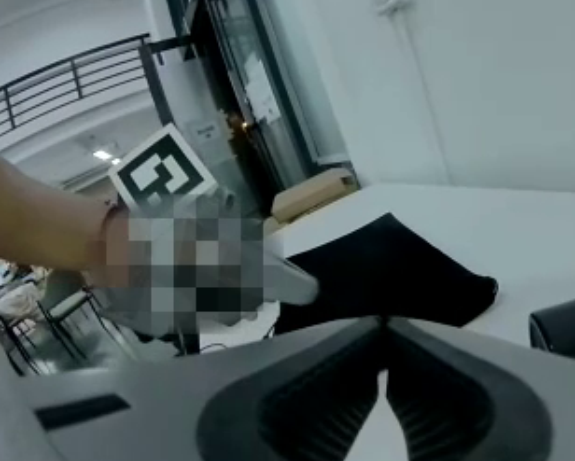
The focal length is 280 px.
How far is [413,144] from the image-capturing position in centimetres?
69.1

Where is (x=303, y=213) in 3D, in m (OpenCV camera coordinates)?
(0.051, -0.055, 0.955)

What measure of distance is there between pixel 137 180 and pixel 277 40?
6.038 feet

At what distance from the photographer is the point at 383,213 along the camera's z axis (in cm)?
63.4

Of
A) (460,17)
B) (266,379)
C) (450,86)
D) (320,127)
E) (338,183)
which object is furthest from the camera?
(320,127)

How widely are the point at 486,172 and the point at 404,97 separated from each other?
297mm

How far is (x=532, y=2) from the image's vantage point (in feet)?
0.837

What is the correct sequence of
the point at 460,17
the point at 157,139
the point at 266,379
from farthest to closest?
the point at 460,17 → the point at 157,139 → the point at 266,379

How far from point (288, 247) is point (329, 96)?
1.779 ft

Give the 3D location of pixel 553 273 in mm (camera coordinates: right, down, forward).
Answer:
(288, 63, 225)

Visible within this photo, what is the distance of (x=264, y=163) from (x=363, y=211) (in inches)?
80.84

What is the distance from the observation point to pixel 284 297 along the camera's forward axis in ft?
0.805

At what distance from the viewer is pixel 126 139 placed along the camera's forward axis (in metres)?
4.013

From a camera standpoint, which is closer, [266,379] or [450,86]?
[266,379]

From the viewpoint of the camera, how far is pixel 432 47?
490mm

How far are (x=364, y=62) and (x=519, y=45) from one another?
0.454 metres

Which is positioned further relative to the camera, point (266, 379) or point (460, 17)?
point (460, 17)

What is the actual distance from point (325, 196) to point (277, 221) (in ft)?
0.614

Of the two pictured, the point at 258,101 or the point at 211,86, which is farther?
the point at 211,86

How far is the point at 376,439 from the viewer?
0.663 feet

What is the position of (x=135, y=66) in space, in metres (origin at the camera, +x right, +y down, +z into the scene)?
(-2.535, -2.385, 4.015)

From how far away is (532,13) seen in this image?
0.266m

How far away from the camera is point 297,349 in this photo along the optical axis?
97 mm
